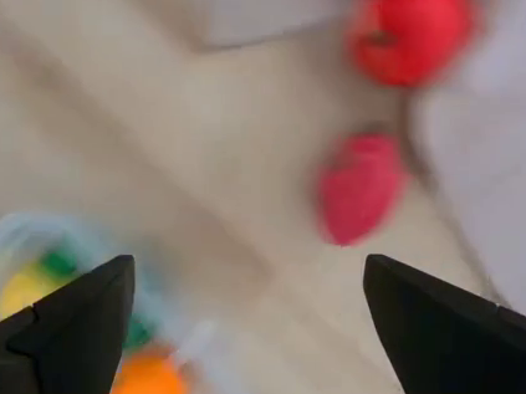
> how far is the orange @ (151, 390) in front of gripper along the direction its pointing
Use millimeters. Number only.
104
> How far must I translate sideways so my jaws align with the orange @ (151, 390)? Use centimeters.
left: 5.4
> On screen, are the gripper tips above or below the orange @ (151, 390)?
above
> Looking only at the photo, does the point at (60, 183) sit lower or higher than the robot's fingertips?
higher
